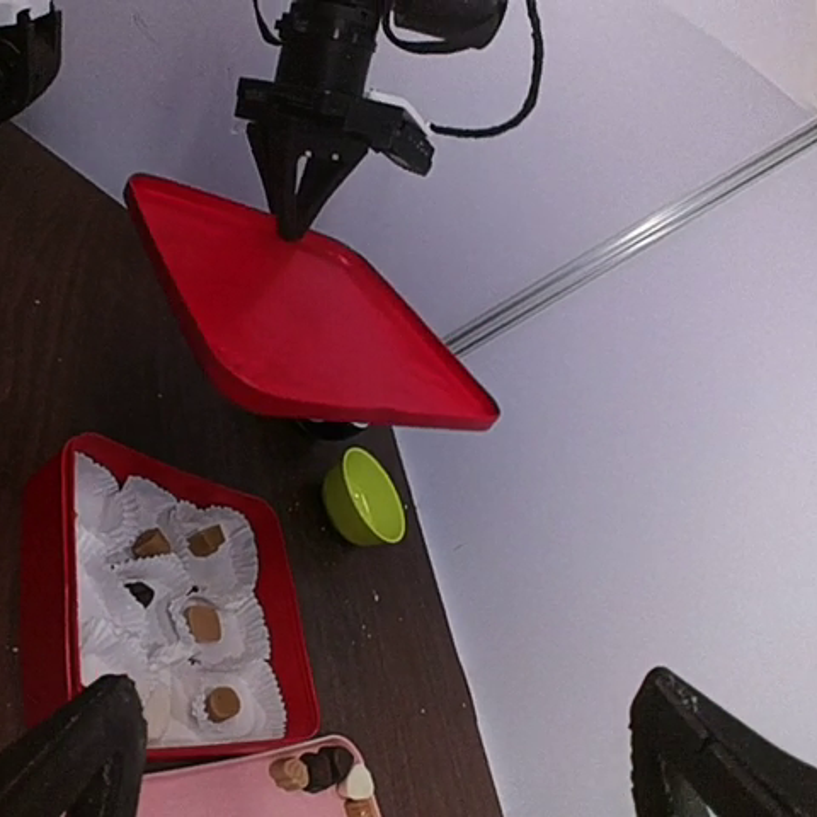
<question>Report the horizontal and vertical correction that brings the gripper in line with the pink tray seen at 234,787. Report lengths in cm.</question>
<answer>left: 9.6 and down: 27.2</answer>
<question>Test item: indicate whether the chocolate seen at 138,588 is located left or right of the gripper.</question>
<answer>left</answer>
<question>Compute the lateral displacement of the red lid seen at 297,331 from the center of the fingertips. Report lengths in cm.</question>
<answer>left: 3.9</answer>
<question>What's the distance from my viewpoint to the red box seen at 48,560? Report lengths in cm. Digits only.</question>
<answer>26.6</answer>
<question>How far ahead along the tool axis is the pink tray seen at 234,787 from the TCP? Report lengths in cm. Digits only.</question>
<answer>12.7</answer>
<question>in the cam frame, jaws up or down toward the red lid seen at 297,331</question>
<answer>up</answer>
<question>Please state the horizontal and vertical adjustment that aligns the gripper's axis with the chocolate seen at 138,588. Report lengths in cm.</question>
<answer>left: 15.5 and down: 15.7</answer>
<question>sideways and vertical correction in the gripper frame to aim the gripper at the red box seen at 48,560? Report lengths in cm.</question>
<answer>left: 17.6 and down: 9.5</answer>
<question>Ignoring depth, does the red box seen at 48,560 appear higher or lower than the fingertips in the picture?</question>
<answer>higher</answer>
